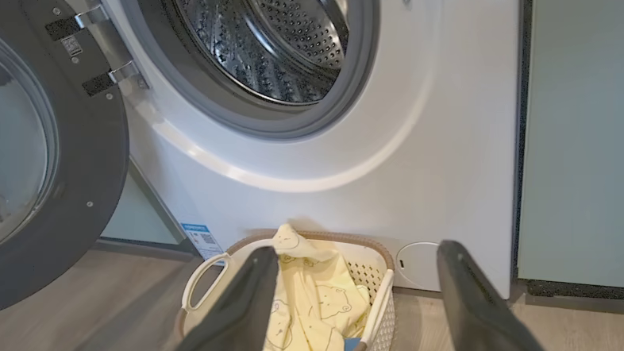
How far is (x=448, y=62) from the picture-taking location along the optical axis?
37.7 cm

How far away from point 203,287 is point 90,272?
373 millimetres

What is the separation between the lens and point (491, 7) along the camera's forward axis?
333 mm

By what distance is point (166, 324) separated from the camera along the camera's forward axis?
0.77 metres

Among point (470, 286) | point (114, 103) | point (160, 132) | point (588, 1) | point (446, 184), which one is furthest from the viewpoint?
point (160, 132)

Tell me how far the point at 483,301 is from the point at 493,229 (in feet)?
1.47

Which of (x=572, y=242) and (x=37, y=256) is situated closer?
(x=572, y=242)

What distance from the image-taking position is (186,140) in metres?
0.63

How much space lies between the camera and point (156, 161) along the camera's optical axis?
0.68 metres

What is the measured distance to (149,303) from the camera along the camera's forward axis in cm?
82.9

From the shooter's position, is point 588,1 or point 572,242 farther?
point 572,242

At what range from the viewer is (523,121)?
38.6 centimetres

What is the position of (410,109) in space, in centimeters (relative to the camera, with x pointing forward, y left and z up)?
(44.2, -11.4, 7.5)

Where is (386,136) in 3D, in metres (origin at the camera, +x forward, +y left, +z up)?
(0.478, -0.093, 0.048)

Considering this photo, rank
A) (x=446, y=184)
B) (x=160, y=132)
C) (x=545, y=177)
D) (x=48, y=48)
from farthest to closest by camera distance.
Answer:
1. (x=160, y=132)
2. (x=48, y=48)
3. (x=446, y=184)
4. (x=545, y=177)

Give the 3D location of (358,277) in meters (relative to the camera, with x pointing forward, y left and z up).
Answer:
(0.612, -0.076, -0.167)

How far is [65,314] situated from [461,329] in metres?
1.04

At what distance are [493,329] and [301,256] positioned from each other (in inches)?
20.75

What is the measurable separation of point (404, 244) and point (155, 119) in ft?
1.39

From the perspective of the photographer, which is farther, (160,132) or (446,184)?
(160,132)

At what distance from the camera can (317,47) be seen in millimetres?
789

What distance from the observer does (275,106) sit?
0.61 metres
